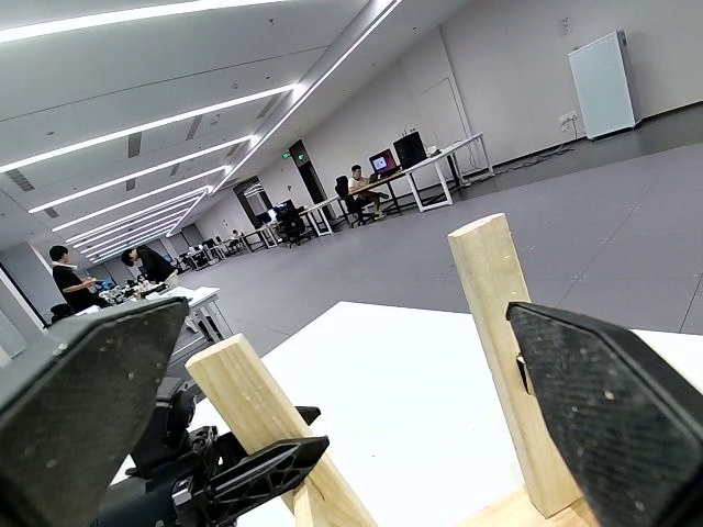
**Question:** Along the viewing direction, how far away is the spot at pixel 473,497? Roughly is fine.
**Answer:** It's about 0.29 m away.

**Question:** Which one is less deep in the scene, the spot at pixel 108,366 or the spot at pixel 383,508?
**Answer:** Looks like the spot at pixel 108,366.

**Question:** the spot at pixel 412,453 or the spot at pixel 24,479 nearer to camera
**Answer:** The closer one is the spot at pixel 24,479.

